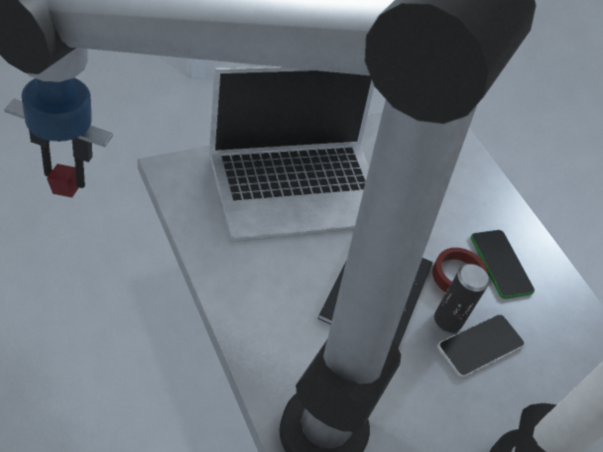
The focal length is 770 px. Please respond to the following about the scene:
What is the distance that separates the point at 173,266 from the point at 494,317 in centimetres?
127.2

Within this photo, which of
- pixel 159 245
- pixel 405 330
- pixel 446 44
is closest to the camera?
pixel 446 44

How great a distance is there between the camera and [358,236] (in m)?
0.78

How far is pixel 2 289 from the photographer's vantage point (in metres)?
2.22

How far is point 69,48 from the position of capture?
2.750ft

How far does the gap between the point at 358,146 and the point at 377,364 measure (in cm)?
69.3

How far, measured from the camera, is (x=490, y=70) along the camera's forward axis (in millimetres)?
558

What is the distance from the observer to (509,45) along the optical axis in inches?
22.96

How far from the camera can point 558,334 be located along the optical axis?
1340mm

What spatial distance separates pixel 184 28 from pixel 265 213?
0.70 m

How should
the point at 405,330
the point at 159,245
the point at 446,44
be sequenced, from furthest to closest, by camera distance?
the point at 159,245
the point at 405,330
the point at 446,44

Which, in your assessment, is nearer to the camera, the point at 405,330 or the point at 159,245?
the point at 405,330

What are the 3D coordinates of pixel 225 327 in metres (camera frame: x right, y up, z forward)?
(-0.122, -0.163, 1.237)

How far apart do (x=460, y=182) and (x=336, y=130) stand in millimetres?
272

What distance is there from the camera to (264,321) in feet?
4.12

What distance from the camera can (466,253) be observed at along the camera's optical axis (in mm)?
1391

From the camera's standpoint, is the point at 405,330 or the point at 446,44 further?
the point at 405,330

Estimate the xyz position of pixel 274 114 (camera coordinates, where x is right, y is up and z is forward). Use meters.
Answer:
(-0.050, 0.205, 1.430)

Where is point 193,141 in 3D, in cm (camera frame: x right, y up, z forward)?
(-37.6, 29.6, 272.0)

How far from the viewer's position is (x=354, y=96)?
145.2cm

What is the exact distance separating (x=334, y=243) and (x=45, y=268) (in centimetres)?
122.2

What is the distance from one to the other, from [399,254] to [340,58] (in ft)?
0.70
